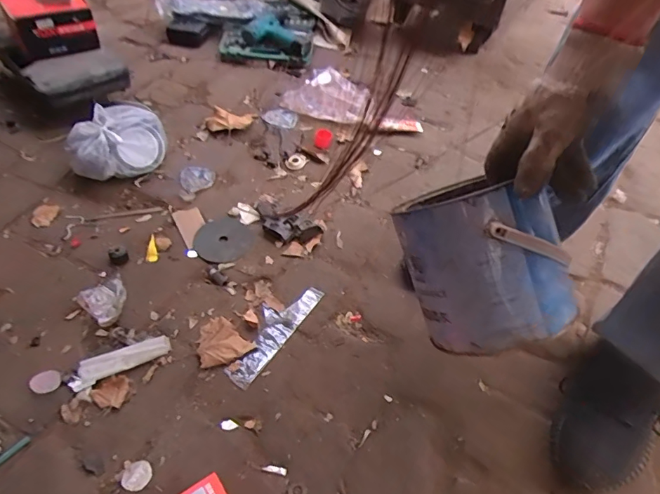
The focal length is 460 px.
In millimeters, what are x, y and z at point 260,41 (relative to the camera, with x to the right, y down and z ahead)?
(-198, -587, 1307)

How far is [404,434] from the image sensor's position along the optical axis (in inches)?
24.04

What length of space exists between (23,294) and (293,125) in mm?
622

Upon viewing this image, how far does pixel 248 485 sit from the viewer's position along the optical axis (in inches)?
21.75

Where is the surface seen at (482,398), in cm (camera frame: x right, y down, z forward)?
(22.1, 22.1, 66.4)

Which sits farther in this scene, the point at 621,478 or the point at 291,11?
the point at 291,11

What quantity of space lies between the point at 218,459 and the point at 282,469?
0.081m

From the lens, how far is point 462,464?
596 millimetres

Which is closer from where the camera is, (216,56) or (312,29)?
(216,56)

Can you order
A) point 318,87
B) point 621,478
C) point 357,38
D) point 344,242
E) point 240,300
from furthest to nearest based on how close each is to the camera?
point 357,38 > point 318,87 > point 344,242 > point 240,300 > point 621,478

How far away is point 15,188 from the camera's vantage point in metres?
0.803

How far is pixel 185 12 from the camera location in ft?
4.558

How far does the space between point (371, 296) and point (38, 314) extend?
1.645ft

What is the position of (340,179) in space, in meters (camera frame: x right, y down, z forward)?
(0.022, -0.137, 0.932)

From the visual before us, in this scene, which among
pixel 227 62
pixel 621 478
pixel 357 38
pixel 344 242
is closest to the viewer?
pixel 621 478

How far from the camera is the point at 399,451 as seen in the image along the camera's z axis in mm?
595

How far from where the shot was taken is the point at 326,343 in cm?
68.5

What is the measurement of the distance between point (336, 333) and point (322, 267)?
129 millimetres

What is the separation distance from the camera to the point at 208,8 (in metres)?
1.401

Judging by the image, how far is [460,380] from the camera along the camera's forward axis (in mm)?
673

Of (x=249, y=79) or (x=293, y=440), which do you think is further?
(x=249, y=79)

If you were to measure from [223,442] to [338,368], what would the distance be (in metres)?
0.183

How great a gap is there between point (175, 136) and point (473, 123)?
0.697 meters
